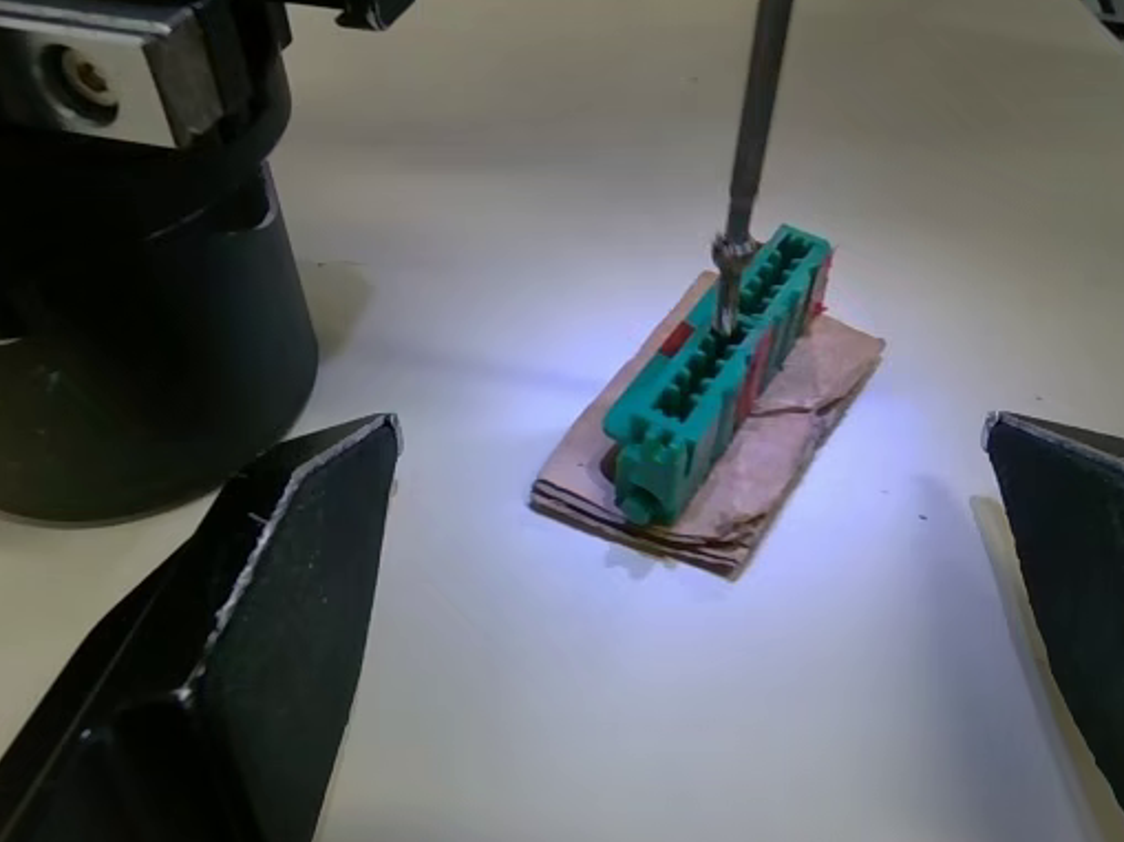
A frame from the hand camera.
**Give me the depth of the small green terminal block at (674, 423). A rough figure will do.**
Roughly 0.10 meters from the viewpoint.

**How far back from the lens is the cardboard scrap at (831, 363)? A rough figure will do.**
Looks like 0.12 meters.

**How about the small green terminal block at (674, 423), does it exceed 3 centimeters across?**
Nope.

